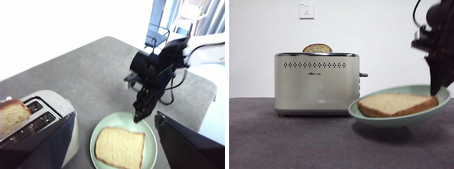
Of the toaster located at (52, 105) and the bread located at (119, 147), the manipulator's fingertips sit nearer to the toaster.
